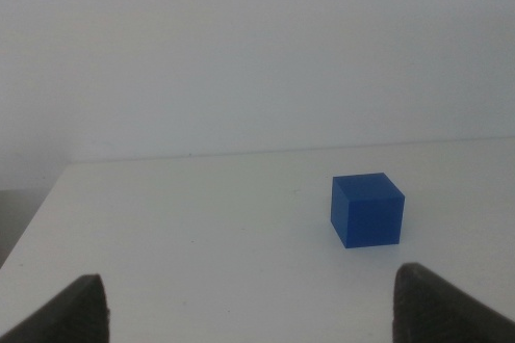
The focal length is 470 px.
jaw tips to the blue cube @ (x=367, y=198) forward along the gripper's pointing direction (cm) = 29.0
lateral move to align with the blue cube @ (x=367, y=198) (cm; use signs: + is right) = +11.2
